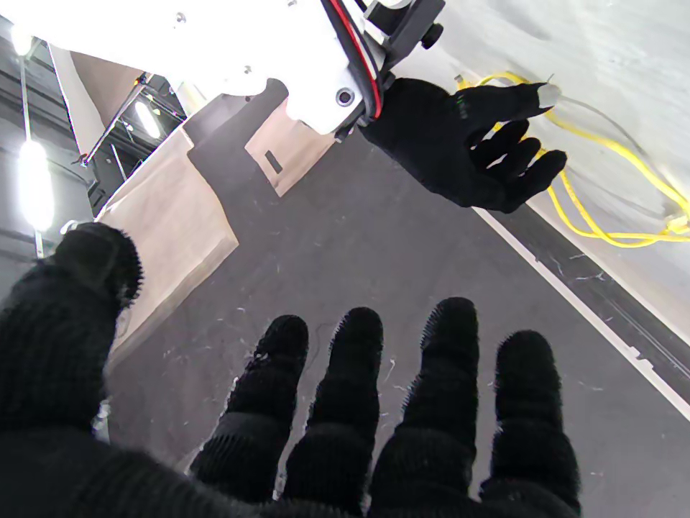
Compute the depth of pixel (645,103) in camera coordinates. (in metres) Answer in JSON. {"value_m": 0.261}
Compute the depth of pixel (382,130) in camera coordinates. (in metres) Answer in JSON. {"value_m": 0.296}
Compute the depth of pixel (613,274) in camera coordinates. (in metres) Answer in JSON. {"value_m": 0.571}
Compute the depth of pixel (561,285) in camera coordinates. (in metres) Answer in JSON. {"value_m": 0.598}
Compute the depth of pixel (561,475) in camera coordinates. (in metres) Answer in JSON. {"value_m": 0.099}
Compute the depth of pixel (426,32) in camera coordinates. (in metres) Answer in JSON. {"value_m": 0.270}
